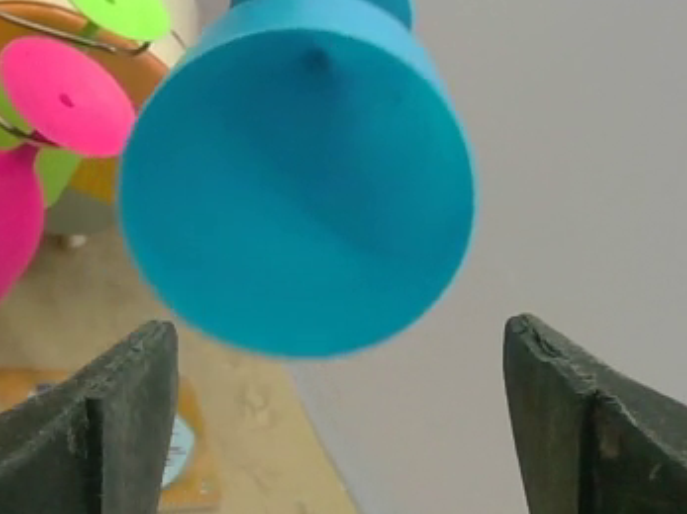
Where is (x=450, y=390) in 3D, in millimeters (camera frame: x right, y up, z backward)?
(106, -133, -775)

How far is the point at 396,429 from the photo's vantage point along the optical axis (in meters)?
0.82

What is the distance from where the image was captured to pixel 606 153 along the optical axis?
66.5 cm

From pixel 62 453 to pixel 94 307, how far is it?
695mm

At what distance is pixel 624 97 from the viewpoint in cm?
65.1

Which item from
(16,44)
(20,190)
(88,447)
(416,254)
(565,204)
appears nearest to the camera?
(88,447)

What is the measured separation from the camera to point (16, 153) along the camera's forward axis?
41.9 cm

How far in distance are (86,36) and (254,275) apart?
1.063 ft

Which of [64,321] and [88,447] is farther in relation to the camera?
[64,321]

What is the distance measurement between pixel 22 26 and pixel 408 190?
1.085 feet

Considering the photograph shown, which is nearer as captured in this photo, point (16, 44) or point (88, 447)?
point (88, 447)

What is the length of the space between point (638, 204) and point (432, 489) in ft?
1.16

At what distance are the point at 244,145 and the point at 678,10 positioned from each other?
54.5cm

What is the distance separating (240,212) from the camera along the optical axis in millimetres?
194

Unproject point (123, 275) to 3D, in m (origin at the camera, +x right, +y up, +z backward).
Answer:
(-0.226, -0.019, -0.798)

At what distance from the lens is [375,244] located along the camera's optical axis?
0.629 ft

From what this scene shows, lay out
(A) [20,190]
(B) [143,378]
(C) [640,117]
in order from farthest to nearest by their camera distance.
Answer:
(C) [640,117]
(A) [20,190]
(B) [143,378]

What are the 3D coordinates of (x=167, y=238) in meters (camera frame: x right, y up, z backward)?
(-0.041, 0.004, -0.179)

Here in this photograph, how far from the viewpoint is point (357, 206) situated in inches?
7.70

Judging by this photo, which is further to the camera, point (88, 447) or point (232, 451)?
point (232, 451)

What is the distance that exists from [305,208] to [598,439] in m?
0.12

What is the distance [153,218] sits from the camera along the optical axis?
0.577 ft

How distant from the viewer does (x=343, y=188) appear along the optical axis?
197 mm
